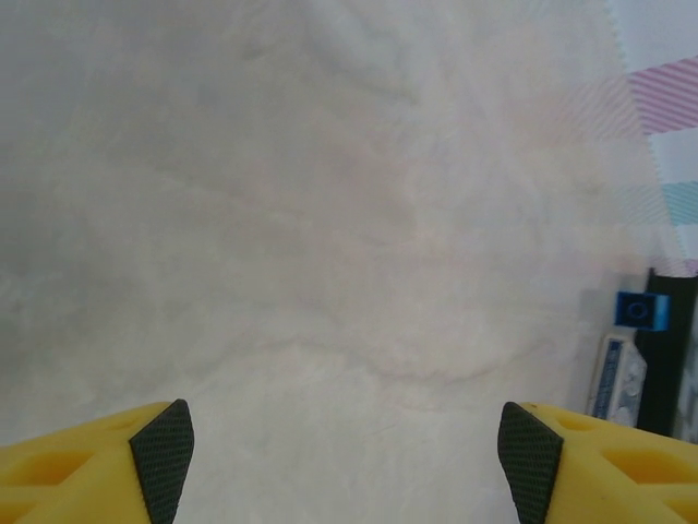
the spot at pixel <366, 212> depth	6.9 inches
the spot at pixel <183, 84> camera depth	4.9 inches
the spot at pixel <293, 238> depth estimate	6.0 inches
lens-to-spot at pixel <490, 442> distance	9.8 inches
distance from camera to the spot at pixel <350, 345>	6.8 inches
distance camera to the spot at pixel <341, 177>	6.6 inches
